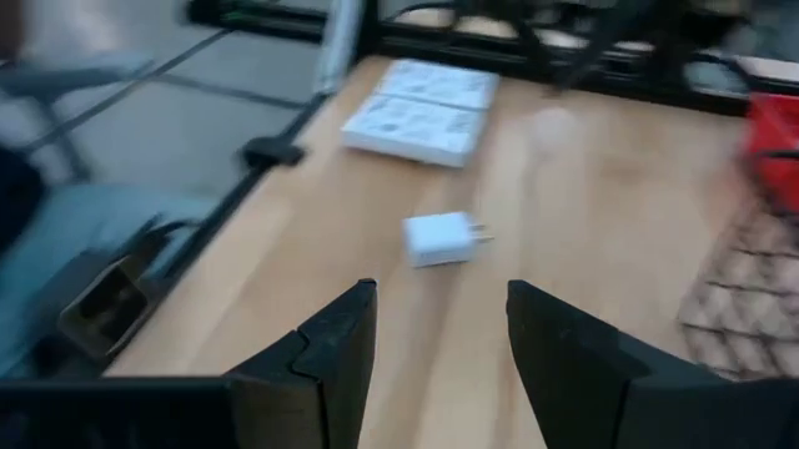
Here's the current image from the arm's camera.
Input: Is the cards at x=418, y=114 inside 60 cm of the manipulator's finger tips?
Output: Yes
